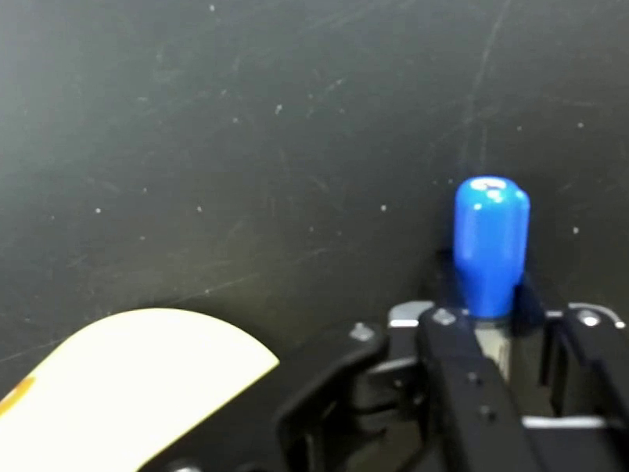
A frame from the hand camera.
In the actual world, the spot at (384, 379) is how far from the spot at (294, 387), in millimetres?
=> 23 millimetres.
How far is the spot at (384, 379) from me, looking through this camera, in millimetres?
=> 117 millimetres.
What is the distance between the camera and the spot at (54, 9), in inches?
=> 6.1 inches.
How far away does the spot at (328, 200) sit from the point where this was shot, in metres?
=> 0.166 metres.
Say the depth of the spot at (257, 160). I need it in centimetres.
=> 16.4 centimetres.
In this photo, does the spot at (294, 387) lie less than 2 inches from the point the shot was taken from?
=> Nope.
